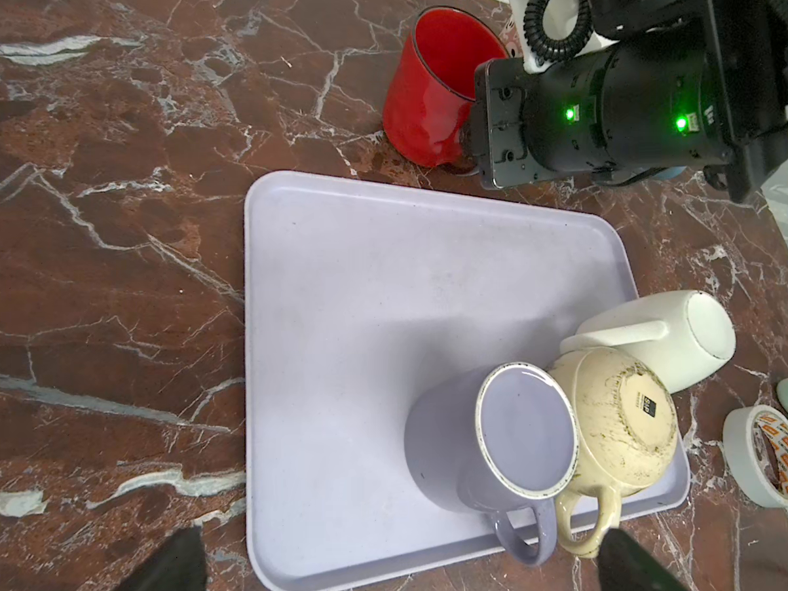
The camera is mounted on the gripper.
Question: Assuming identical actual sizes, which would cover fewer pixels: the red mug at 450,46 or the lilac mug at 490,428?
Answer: the red mug

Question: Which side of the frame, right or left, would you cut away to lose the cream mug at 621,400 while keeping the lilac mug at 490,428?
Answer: right

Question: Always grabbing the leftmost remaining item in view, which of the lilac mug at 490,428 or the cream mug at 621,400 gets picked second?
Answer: the cream mug

